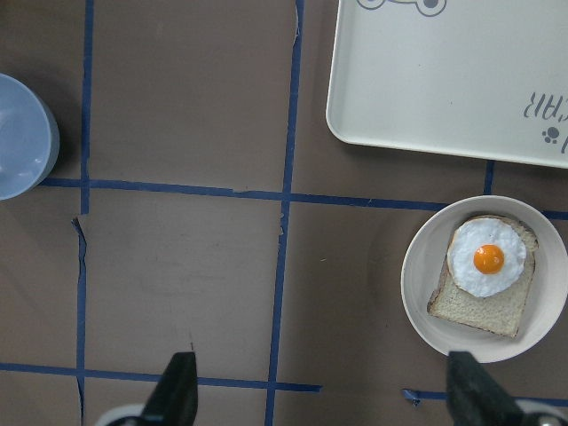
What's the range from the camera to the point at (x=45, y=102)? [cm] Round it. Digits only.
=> 48
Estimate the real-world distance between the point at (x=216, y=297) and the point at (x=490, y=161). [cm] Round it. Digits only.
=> 37
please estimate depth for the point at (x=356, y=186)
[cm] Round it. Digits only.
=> 49
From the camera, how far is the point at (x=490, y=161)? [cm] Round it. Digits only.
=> 49
